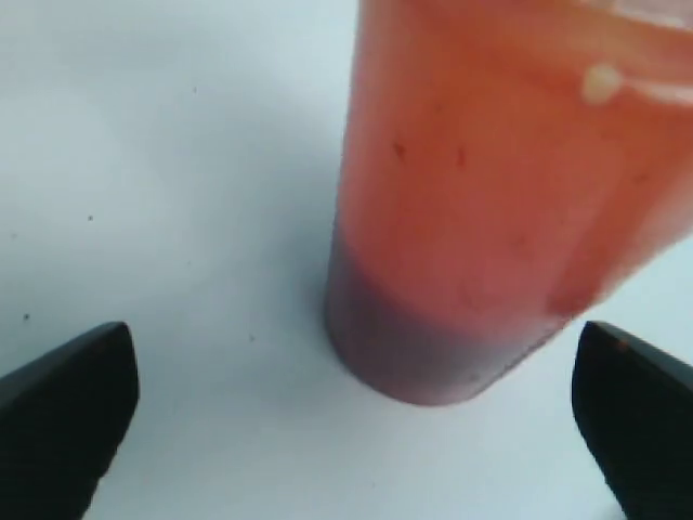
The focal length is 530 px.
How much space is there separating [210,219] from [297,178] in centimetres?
4.1

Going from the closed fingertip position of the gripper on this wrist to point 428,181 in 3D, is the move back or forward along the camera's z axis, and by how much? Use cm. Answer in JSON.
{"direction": "back", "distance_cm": 2.3}

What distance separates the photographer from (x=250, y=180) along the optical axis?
8.93 inches

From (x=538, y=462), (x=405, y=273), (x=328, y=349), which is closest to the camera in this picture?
(x=538, y=462)

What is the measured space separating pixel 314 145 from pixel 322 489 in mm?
140

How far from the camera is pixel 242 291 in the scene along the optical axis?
20.0cm

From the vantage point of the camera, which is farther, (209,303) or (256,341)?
(209,303)

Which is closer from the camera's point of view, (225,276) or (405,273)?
(405,273)

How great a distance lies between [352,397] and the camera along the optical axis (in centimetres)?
18.4

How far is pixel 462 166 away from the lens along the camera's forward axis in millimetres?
90

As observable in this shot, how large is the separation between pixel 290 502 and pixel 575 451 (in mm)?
123

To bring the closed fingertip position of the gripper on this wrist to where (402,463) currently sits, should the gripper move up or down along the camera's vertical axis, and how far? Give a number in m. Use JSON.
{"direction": "down", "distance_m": 0.040}

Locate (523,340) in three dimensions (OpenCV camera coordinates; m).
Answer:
(0.046, 0.026, 0.137)

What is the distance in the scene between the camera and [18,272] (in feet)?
0.641

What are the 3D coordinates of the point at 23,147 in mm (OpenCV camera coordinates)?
(-134, -37, 223)

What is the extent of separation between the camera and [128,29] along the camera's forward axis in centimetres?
26.7

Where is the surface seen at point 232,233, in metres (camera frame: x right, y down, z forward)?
(-0.045, -0.002, 0.212)

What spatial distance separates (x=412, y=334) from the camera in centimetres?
13.9

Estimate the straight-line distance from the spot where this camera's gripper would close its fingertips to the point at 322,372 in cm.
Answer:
6.9

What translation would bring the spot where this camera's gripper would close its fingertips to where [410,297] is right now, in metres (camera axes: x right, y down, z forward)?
(0.014, -0.019, 0.007)

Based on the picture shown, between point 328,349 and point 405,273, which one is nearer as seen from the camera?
point 405,273

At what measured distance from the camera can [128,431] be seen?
7.2 centimetres

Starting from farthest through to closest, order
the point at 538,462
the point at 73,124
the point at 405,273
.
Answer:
the point at 73,124, the point at 405,273, the point at 538,462

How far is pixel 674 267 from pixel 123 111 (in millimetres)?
248

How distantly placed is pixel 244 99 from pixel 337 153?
5.3 centimetres

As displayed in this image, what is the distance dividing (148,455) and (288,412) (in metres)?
0.120

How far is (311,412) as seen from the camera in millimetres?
180
